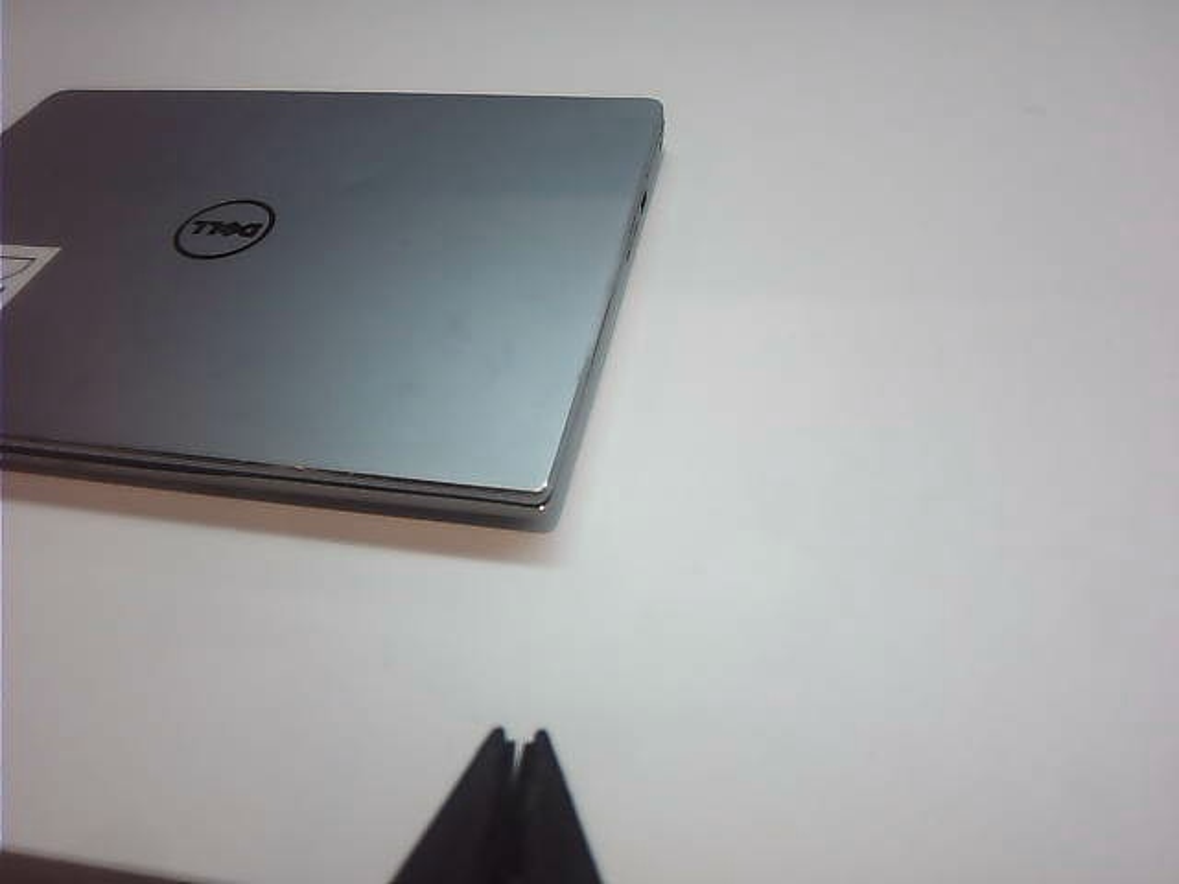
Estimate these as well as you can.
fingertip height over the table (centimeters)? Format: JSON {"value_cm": 10.9}
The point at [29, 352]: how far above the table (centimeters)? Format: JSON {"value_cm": 1.9}
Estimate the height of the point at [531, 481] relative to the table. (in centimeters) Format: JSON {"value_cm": 1.8}
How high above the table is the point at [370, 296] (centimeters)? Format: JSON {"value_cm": 1.9}
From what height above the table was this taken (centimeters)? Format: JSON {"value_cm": 20.5}
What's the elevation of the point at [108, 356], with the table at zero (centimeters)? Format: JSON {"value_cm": 1.9}
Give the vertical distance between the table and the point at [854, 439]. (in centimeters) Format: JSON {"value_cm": 0.0}
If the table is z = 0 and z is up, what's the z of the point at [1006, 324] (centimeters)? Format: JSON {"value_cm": 0.0}
